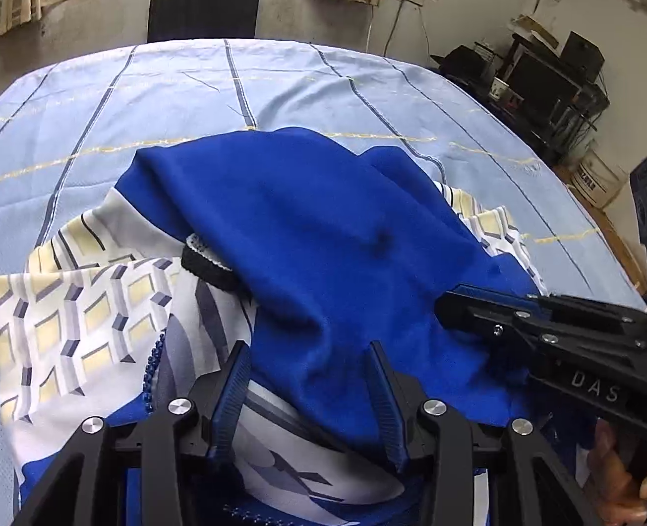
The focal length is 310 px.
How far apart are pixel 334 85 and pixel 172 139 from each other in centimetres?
24.5

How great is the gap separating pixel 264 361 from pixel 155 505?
0.224 ft

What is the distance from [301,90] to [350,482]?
1.226 ft

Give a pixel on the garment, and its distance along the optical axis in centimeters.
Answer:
(308, 242), 12.6 centimeters

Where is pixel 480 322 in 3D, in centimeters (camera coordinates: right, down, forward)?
(7.3, 2.7, 12.5)

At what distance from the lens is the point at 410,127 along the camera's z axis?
33.0 centimetres

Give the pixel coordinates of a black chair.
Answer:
[204, 9]

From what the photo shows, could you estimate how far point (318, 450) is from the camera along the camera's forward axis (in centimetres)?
9.3

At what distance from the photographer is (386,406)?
0.268 ft

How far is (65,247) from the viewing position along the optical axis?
0.12m

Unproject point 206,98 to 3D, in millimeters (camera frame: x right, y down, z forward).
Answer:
(-120, -173, 269)

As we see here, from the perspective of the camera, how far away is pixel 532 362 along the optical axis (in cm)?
9.7

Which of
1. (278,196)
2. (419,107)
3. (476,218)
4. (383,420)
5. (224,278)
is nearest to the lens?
(383,420)

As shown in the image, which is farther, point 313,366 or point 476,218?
point 476,218

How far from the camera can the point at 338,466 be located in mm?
91

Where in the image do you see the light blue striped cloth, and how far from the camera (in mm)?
(258,84), 314 mm

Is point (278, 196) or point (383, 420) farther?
point (278, 196)

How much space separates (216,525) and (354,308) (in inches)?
3.85

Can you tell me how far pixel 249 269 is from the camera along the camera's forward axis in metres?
0.11

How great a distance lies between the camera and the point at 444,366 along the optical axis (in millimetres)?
126
